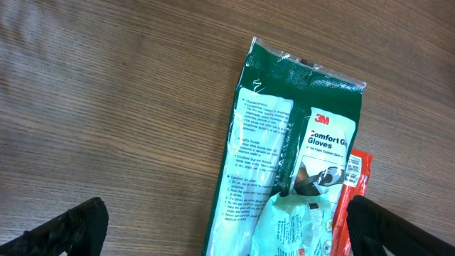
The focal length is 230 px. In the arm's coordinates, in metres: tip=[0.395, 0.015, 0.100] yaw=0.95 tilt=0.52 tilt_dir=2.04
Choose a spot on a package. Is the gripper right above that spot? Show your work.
Package: at (297, 103)
Going straight down, the gripper lands at: (195, 167)
Gap right in the picture: about 0.091 m
Gap up in the picture: about 0.058 m
Picture right, in the arm's axes = (cos(yaw), sin(yaw)) = (cos(0.95), sin(0.95)) = (0.582, 0.813)
Picture up, in the arm's axes = (-sin(yaw), cos(yaw)) = (-0.813, 0.582)
Move = gap right * picture right + gap up * picture up = 0.091 * (0.582, 0.813) + 0.058 * (-0.813, 0.582) = (0.006, 0.108) m
Target = tip + move = (0.395, 0.015) + (0.006, 0.108) = (0.401, 0.123) m
Length of the move = sqrt(0.006^2 + 0.108^2) = 0.108 m
Lined up (within 0.02 m)? 0.108 >= 0.02, so no
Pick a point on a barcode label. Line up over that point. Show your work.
Barcode label: at (354, 162)
Going straight down, the gripper lands at: (195, 167)
Gap right in the picture: about 0.164 m
Gap up in the picture: about 0.001 m
Picture right, in the arm's axes = (cos(yaw), sin(yaw)) = (cos(0.95), sin(0.95)) = (0.582, 0.813)
Picture up, in the arm's axes = (-sin(yaw), cos(yaw)) = (-0.813, 0.582)
Move = gap right * picture right + gap up * picture up = 0.164 * (0.582, 0.813) + 0.001 * (-0.813, 0.582) = (0.095, 0.134) m
Target = tip + move = (0.395, 0.015) + (0.095, 0.134) = (0.490, 0.149) m
Length of the move = sqrt(0.095^2 + 0.134^2) = 0.164 m
Lined up before the move (within 0.02 m)? 0.164 >= 0.02, so no
